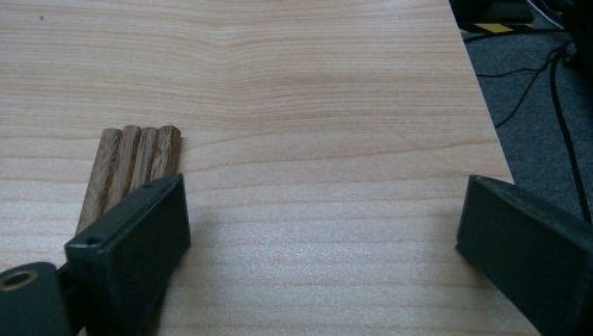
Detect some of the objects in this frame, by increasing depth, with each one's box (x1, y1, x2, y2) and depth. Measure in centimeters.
1. brown wooden stick: [76, 129, 122, 232], 10.2 cm
2. brown wooden stick: [129, 127, 158, 193], 10.4 cm
3. brown wooden stick: [151, 126, 180, 181], 10.6 cm
4. brown wooden stick: [102, 126, 141, 213], 10.9 cm

